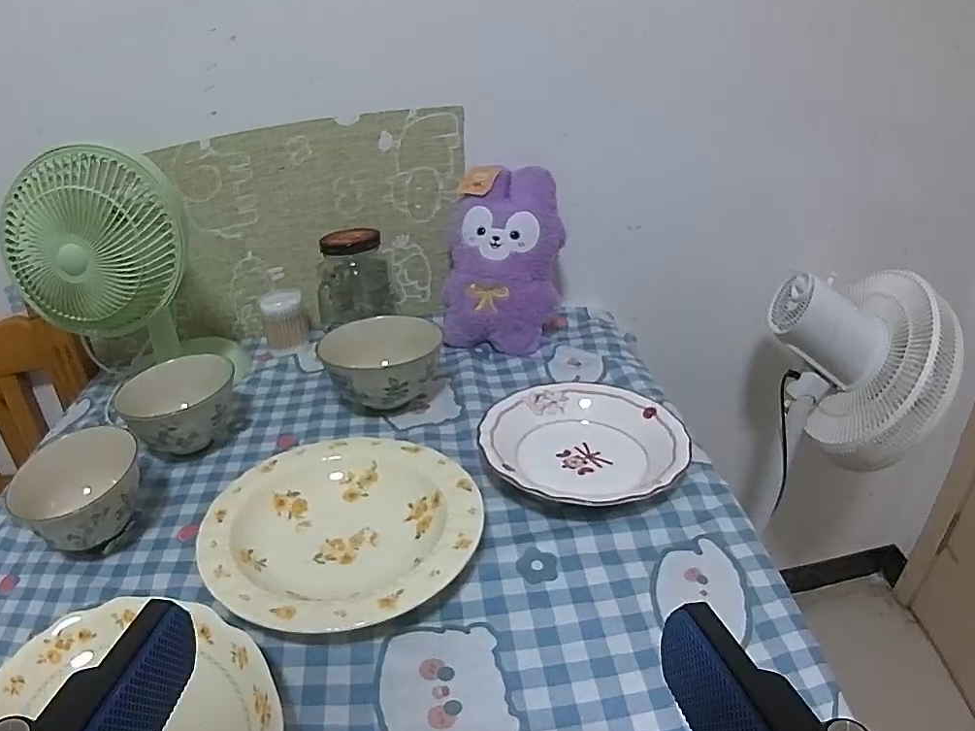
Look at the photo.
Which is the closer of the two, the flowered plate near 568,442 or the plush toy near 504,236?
the flowered plate

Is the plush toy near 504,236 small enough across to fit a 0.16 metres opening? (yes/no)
yes

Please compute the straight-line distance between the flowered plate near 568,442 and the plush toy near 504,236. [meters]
approximately 0.264 metres

